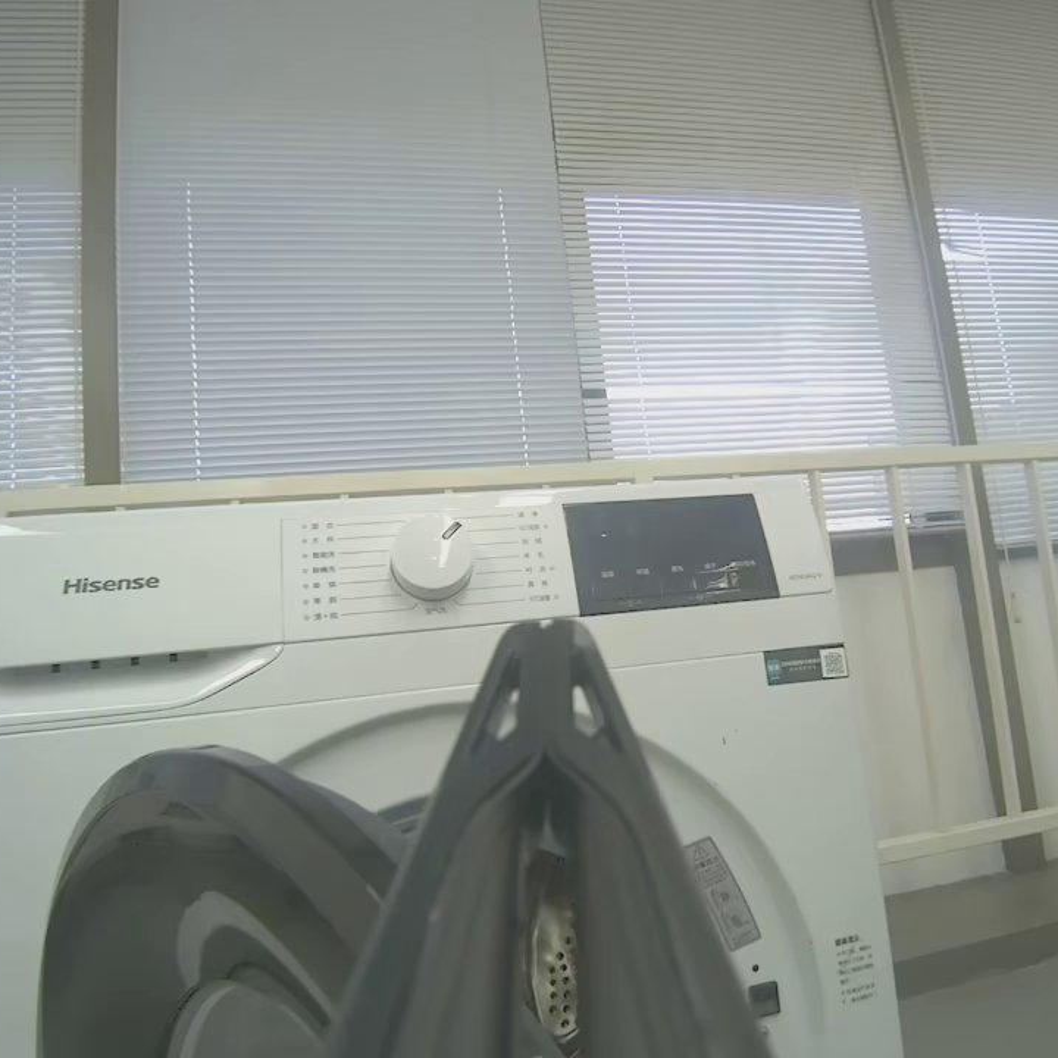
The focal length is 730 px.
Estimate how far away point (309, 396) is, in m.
1.28
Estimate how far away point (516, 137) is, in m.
1.41
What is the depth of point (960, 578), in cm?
141.4
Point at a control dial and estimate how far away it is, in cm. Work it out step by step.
Pixel: (432, 560)
Edge pixels: (432, 513), (432, 601)
Span in the image = 601 − 513 = 88 px
Actual span ≈ 5.7 cm
Depth = focal length × actual span ÷ span in the image = 730 × 5.7 ÷ 88 = 47.3 cm
